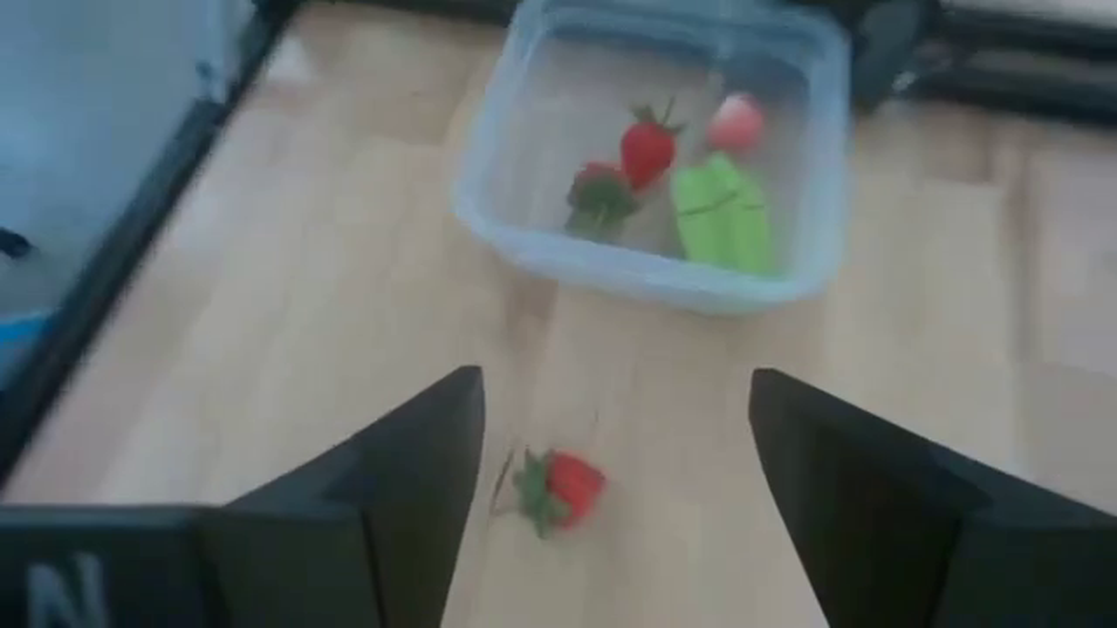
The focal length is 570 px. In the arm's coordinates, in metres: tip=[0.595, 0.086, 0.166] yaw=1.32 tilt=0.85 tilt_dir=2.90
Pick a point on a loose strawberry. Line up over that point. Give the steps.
Loose strawberry: pixel (559, 485)
Going straight down, the gripper lands at: (583, 527)
Error right in the picture ~ -0.011 m
Error up in the picture ~ 0.018 m
Picture right, in the arm's axes = (cos(yaw), sin(yaw)) = (cos(1.32), sin(1.32)) = (0.248, 0.969)
Picture up, in the arm's axes = (-sin(yaw), cos(yaw)) = (-0.969, 0.248)
Move = error right * picture right + error up * picture up = -0.011 * (0.248, 0.969) + 0.018 * (-0.969, 0.248) = (-0.020, -0.006) m
Target = tip + move = (0.595, 0.086) + (-0.020, -0.006) = (0.575, 0.080) m
Length of the move = sqrt((-0.020)**2 + (-0.006)**2) = 0.021 m
Lined up already (within 0.02 m)? 0.021 >= 0.02, so no
